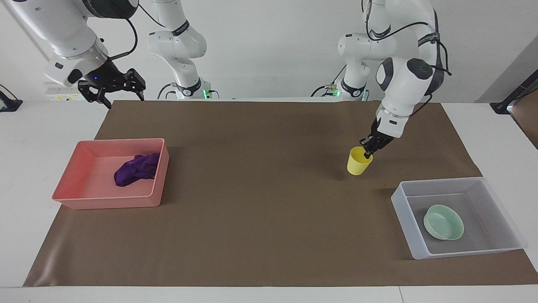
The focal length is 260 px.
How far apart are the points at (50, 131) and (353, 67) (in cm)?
136.2
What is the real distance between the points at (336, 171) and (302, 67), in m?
1.05
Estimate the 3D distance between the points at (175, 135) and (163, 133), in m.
0.06
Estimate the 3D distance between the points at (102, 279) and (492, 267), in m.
1.22
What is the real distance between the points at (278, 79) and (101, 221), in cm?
143.6
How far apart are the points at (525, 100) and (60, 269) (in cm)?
324.3
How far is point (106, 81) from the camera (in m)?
0.61
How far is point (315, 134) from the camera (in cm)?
113.2
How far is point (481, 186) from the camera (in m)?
0.93
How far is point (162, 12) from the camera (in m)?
0.97
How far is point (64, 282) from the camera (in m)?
0.77
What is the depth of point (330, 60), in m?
1.78
